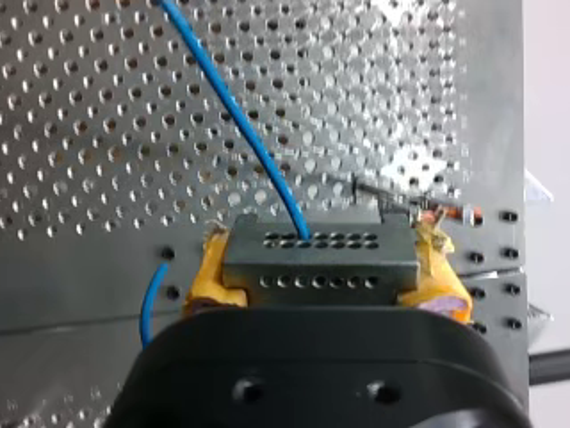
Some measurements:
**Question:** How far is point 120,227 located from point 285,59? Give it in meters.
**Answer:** ~0.171m

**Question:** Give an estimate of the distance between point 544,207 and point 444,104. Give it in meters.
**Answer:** ~0.132m

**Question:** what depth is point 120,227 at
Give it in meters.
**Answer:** ~0.397m

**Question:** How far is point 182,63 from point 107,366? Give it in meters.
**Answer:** ~0.231m

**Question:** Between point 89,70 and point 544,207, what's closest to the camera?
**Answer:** point 89,70

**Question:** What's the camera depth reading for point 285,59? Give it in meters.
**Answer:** ~0.390m

